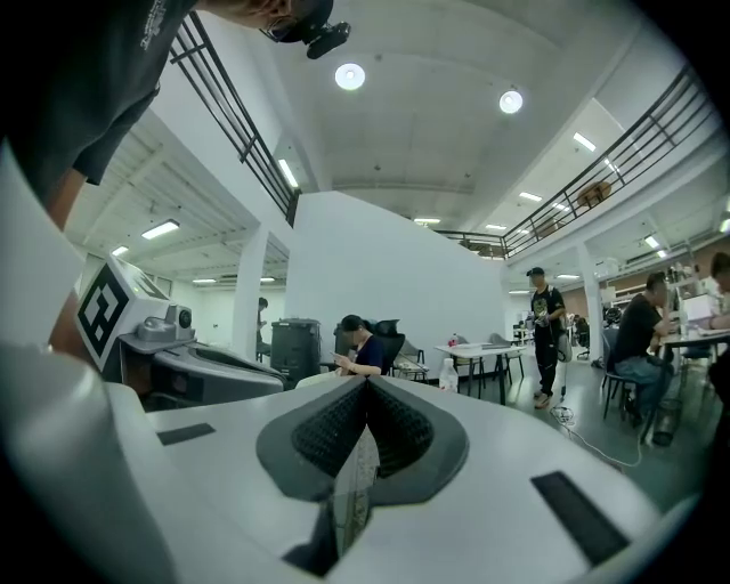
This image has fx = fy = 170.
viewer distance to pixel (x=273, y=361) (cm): 190
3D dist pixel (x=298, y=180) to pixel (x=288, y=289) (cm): 465
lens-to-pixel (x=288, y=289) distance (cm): 276
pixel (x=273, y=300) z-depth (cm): 498
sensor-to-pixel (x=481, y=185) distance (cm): 477
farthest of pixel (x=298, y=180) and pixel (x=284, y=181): pixel (x=298, y=180)
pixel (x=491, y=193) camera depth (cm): 458
